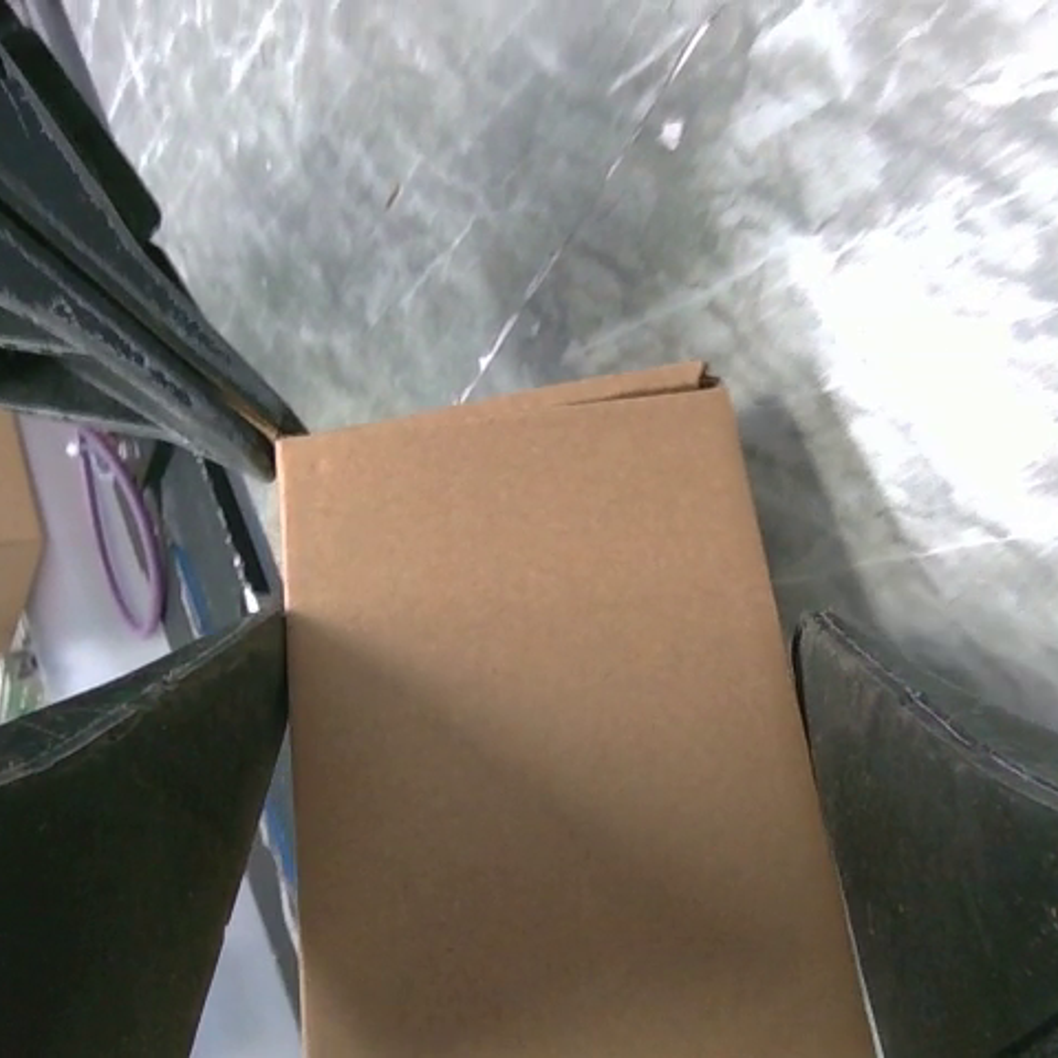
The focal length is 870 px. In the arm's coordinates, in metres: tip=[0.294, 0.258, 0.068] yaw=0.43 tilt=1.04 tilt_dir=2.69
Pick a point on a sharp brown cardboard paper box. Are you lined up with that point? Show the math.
Sharp brown cardboard paper box: at (565, 858)
Where the gripper would land if lowered vertically: (542, 631)
Gap right in the picture: about 0.021 m
Gap up in the picture: about -0.029 m
Picture right, in the arm's axes = (cos(yaw), sin(yaw)) = (cos(0.43), sin(0.43)) = (0.909, 0.417)
Picture up, in the arm's axes = (-sin(yaw), cos(yaw)) = (-0.417, 0.909)
Move = gap right * picture right + gap up * picture up = 0.021 * (0.909, 0.417) + (-0.029) * (-0.417, 0.909) = (0.031, -0.018) m
Target = tip + move = (0.294, 0.258) + (0.031, -0.018) = (0.325, 0.240) m
Length of the move = sqrt(0.031^2 + (-0.018)^2) = 0.036 m
Lined up (within 0.02 m)? 0.036 >= 0.02, so no
